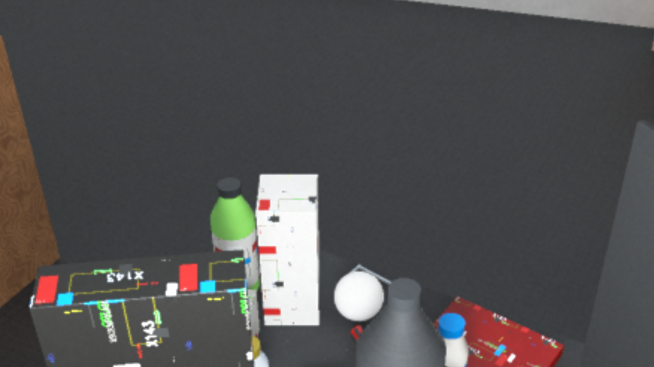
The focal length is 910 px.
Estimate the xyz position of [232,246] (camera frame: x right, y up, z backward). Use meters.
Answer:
(-0.125, -0.085, -1.219)

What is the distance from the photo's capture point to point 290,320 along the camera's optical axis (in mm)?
1224

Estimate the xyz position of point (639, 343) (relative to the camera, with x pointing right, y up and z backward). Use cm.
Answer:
(33.4, -17.1, -95.1)

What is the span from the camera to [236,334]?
86.8 centimetres

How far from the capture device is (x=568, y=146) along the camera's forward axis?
9.439 feet

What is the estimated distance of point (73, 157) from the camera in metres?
2.858

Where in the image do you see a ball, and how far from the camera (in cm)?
(359, 296), 119.3 cm

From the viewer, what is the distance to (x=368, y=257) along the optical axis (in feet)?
8.079

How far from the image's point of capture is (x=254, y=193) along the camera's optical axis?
2700 mm

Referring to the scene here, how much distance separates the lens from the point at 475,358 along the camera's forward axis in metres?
1.148

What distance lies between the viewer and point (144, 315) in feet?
2.756
